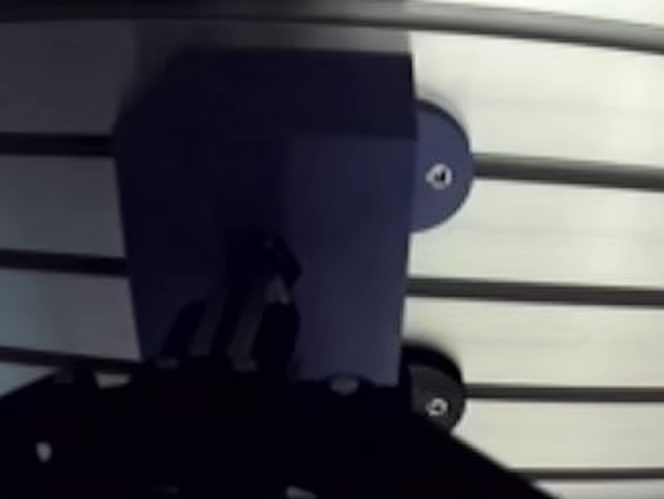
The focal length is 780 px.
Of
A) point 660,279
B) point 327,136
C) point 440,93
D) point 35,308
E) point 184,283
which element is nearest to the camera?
point 327,136

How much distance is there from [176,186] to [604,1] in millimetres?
141

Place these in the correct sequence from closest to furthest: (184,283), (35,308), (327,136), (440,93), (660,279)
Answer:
(327,136) < (184,283) < (440,93) < (660,279) < (35,308)

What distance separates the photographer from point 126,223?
194 mm

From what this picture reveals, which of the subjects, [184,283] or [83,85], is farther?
[83,85]

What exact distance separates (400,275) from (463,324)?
0.330 feet

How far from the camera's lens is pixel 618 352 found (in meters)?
0.29

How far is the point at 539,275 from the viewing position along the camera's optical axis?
0.903ft

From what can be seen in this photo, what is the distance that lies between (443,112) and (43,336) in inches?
7.41

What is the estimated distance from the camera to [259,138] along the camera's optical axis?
0.18 meters

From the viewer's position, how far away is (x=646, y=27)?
23.0 centimetres

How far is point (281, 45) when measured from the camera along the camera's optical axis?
23.8cm

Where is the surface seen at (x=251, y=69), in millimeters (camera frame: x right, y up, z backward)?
(-24, 52, -220)

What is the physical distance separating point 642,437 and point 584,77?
0.17 meters

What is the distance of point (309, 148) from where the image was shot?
18.1 cm

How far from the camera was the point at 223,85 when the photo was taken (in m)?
0.21

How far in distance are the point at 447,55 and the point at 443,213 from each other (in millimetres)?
52

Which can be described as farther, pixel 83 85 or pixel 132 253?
pixel 83 85

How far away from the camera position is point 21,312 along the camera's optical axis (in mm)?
303

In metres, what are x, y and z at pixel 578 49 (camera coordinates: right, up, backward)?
(0.077, 0.063, -0.231)

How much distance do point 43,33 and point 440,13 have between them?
13.2 cm

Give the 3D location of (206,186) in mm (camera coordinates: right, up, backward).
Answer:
(-31, 15, -188)

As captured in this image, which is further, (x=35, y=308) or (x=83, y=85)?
(x=35, y=308)
